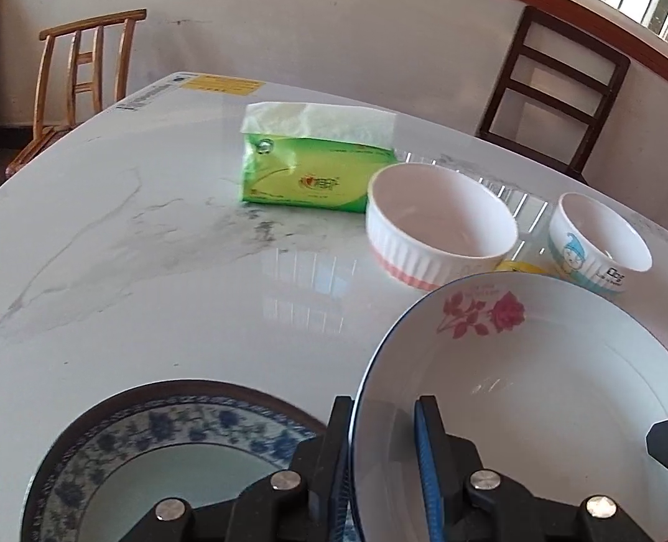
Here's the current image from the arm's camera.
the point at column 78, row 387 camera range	0.191 m
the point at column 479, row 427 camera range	0.130 m
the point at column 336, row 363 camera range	0.229 m
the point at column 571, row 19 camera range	0.706 m
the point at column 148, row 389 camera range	0.168 m
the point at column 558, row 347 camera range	0.149 m
